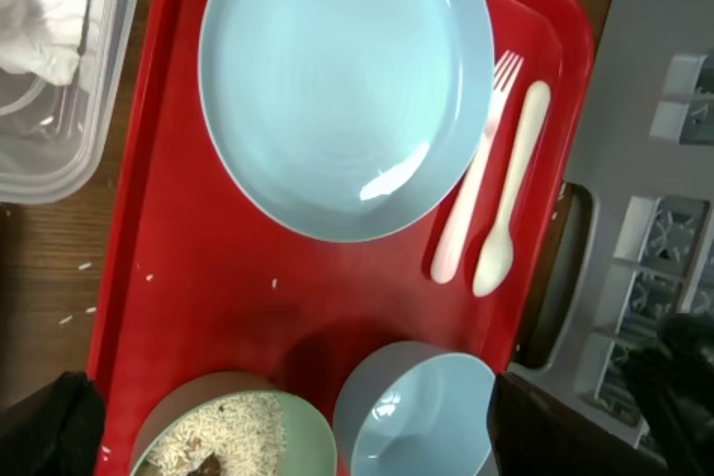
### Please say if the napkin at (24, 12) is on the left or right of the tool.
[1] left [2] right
[1]

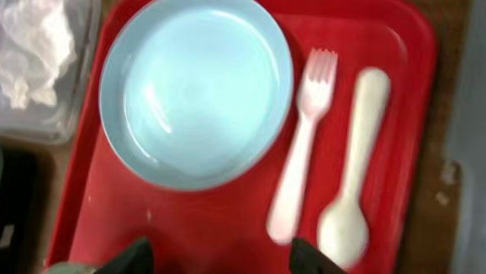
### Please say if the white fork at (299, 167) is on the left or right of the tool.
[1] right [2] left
[1]

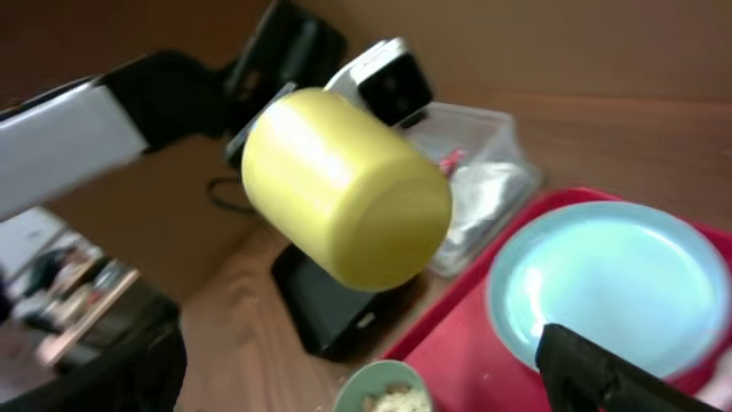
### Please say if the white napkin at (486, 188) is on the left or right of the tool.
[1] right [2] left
[1]

